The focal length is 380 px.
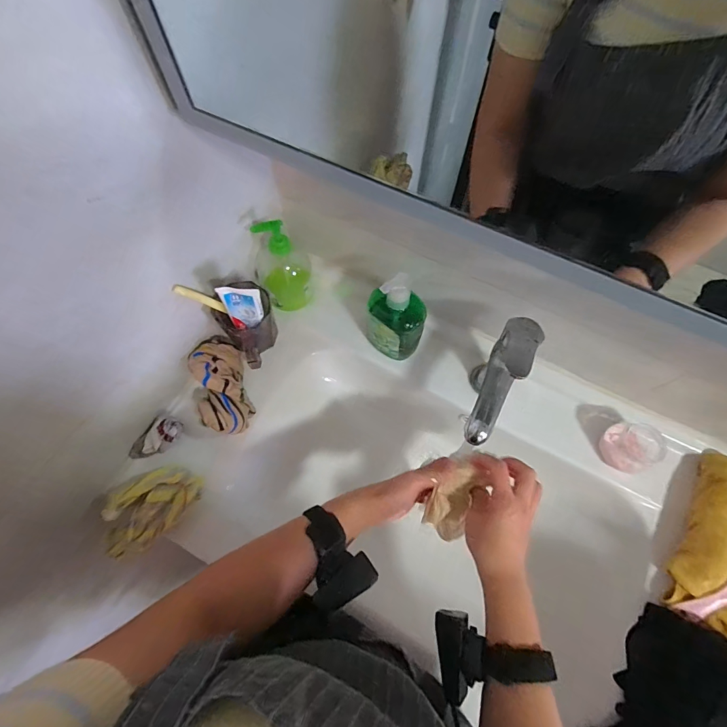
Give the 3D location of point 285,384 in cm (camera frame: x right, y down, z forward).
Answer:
(-12.6, 3.4, 60.7)

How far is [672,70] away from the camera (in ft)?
1.343

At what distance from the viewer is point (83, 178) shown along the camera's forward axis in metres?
0.316

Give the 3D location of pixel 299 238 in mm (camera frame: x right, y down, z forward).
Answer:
(-103, -200, 609)

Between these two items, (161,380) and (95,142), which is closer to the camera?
(95,142)

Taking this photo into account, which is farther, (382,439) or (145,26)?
(382,439)

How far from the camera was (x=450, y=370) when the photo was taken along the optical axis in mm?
590

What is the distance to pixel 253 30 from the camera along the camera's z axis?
16.39 inches

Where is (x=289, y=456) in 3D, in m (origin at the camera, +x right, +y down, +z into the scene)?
(-0.119, 0.150, 0.608)

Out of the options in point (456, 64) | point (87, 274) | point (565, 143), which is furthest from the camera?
point (456, 64)

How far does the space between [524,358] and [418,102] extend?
31.18 inches

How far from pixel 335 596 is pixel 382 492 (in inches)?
4.50

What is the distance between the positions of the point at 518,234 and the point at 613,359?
0.756 ft

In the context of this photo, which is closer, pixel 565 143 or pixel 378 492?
pixel 378 492

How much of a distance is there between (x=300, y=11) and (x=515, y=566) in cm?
67.1

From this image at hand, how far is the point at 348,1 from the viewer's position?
50.4cm

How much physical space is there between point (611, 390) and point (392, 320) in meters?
0.344

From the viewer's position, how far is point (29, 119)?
27.2cm

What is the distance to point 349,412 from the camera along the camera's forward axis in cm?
65.0

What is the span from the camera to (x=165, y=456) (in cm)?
53.4

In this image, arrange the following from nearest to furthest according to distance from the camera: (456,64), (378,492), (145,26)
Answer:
(145,26) → (378,492) → (456,64)

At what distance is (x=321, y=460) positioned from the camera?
0.632 metres

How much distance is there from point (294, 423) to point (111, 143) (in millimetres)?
417
